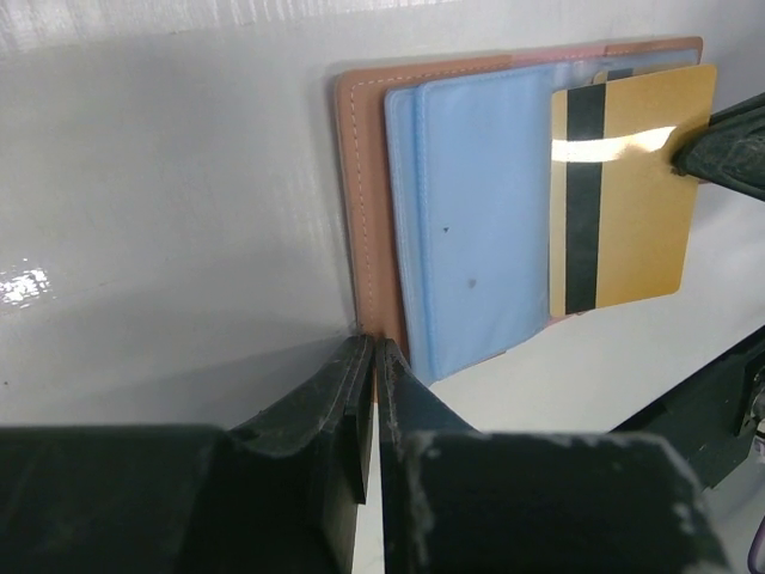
Prompt: Suppose someone pokes the gold credit card near (619, 206) so it slides right in the picture; does it go toward the centre or away from the centre of the frame?
Response: Away from the centre.

Prompt: Would shoving the gold credit card near (619, 206) leftward bring it closer to the middle of the picture?
Response: Yes.

